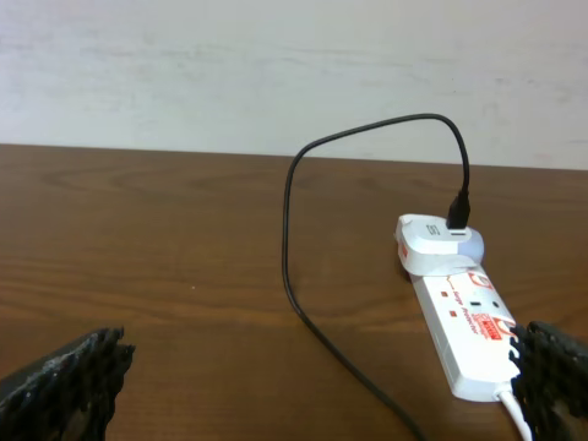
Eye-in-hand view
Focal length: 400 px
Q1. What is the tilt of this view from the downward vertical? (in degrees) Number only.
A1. 58

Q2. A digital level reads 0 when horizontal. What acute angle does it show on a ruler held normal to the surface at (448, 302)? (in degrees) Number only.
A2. 85

